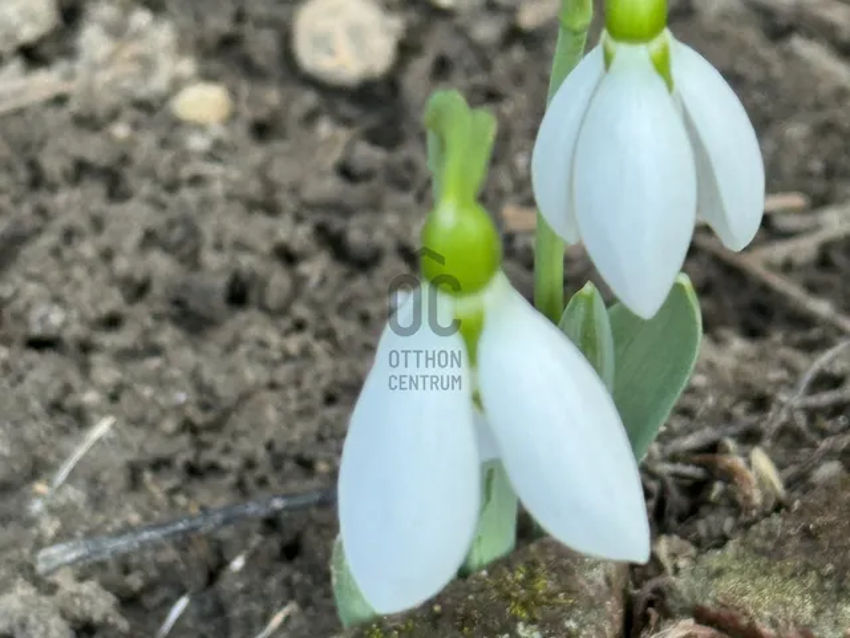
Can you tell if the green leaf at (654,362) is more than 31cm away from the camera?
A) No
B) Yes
A)
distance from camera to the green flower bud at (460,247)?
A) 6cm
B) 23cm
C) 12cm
C)
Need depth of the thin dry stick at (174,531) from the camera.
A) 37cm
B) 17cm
B)
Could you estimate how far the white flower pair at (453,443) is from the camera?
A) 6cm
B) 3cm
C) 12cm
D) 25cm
C)
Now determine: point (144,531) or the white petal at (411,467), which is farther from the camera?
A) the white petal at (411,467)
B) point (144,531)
B)
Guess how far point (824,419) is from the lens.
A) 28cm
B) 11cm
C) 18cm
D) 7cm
C)
